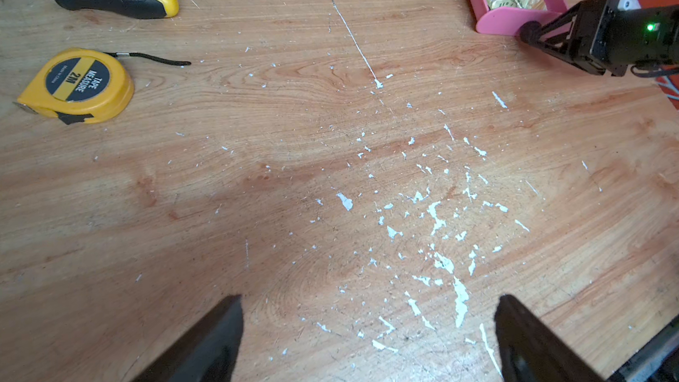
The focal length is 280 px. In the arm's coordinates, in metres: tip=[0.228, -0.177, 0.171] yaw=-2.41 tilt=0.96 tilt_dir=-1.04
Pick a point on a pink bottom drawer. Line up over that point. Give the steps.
Pink bottom drawer: pixel (501, 21)
Spot straight below the gripper: (312, 303)
Offset right in the picture ≈ 0.245 m
Offset up in the picture ≈ 0.347 m
Picture right, in the arm's axes = (cos(yaw), sin(yaw)) = (cos(-2.41), sin(-2.41)) = (-0.744, -0.668)
Picture up, in the arm's axes = (-sin(yaw), cos(yaw)) = (0.668, -0.744)
Move = offset right × picture right + offset up × picture up = 0.245 × (-0.744, -0.668) + 0.347 × (0.668, -0.744) = (0.050, -0.422) m
Goal = tip + move = (0.228, -0.177) + (0.050, -0.422) = (0.278, -0.599) m
Distance to move = √(0.050² + (-0.422)²) = 0.425 m
Already lined up (within 0.02 m)? 0.425 ≥ 0.02, so no
